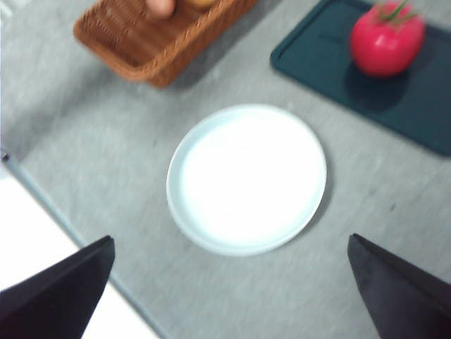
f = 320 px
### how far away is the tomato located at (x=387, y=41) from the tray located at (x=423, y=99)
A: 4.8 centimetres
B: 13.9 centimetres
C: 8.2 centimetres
C

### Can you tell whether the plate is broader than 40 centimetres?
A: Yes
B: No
B

